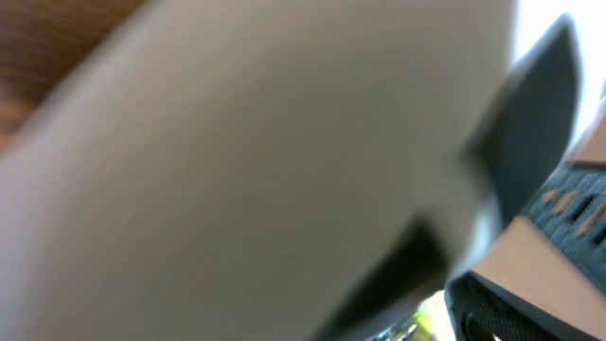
At what distance from the camera does the surface at (501, 321) appear?
69 millimeters
What depth does the camera see the surface at (485, 301) at?
75 millimeters
How far off is the surface at (509, 325) from whoever took this picture?
66 millimeters
Estimate the distance that separates the surface at (485, 301) and the surface at (474, 303).
5 millimeters
Depth reading at the surface at (493, 318)?
72 millimeters
At what distance from the camera does the surface at (474, 303) appear?
79 millimeters
